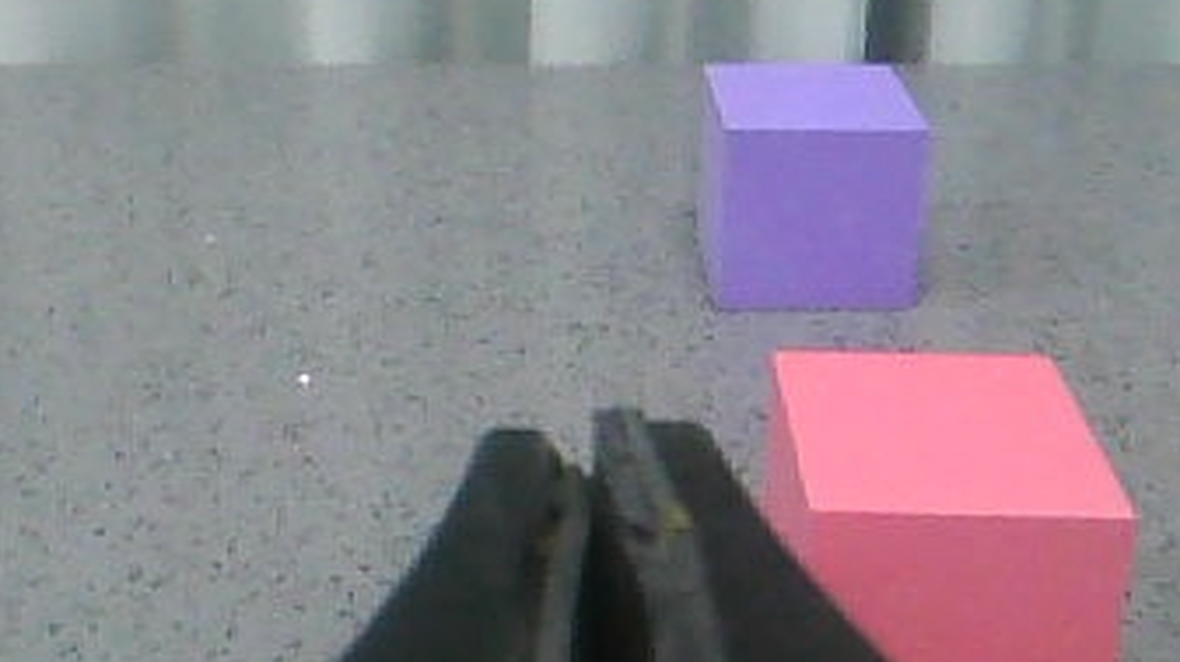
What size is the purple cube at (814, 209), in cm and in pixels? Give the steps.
Actual size ≈ 7.6 cm
Endpoints: (814, 64), (814, 306)
Size in pixels = 306 − 64 = 242 px
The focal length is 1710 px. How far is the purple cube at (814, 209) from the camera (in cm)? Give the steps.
Depth = focal length × actual size ÷ size in pixels = 1710 × 7.6 ÷ 242 = 53.7 cm
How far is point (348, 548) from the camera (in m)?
0.400
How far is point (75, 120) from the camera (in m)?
0.657
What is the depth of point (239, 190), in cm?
59.5
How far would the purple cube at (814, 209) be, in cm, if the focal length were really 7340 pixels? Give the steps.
Depth = focal length × actual size ÷ size in pixels = 7340 × 7.6 ÷ 242 = 230.5 cm
